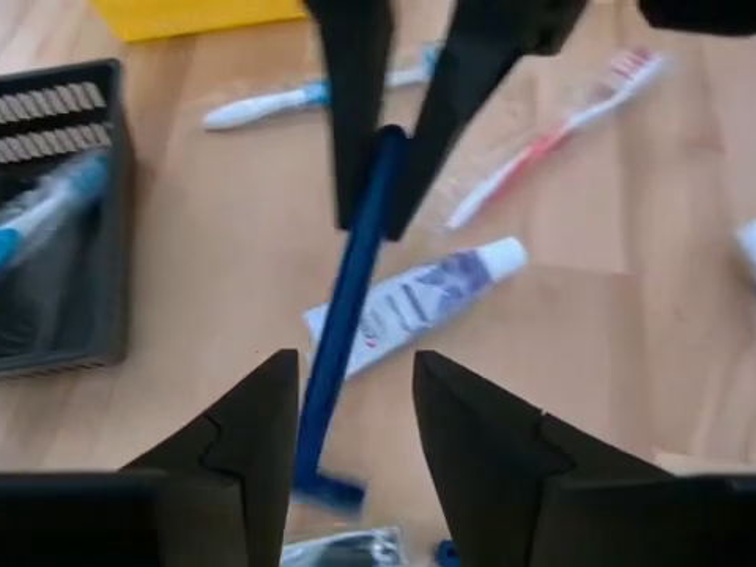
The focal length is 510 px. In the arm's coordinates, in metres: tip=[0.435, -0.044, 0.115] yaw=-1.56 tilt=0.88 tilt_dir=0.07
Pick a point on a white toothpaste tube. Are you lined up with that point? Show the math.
White toothpaste tube: at (415, 300)
Where the gripper would land if lowered straight down: (360, 474)
Gap right in the image ≈ 0.027 m
Gap up in the image ≈ 0.069 m
Image right, in the arm's axes = (cos(yaw), sin(yaw)) = (cos(-1.56), sin(-1.56)) = (0.011, -1.000)
Image up, in the arm's axes = (-sin(yaw), cos(yaw)) = (1.000, 0.011)
Move = gap right × image right + gap up × image up = 0.027 × (0.011, -1.000) + 0.069 × (1.000, 0.011) = (0.069, -0.026) m
New position = tip + move = (0.435, -0.044) + (0.069, -0.026) = (0.504, -0.070) m
Length of the move = √(0.069² + (-0.026)²) = 0.074 m
Lined up (within 0.02 m)? 0.074 ≥ 0.02, so no
